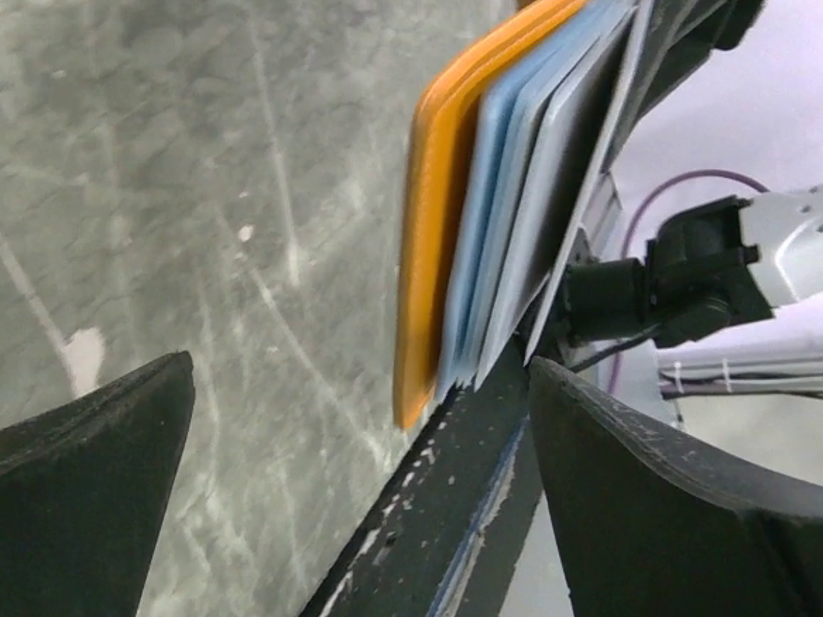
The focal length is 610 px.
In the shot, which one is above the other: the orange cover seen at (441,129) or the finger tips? the orange cover seen at (441,129)
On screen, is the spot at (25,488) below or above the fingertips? below
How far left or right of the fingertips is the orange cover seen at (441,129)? 1.5cm to the right
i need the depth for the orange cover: about 9.9cm
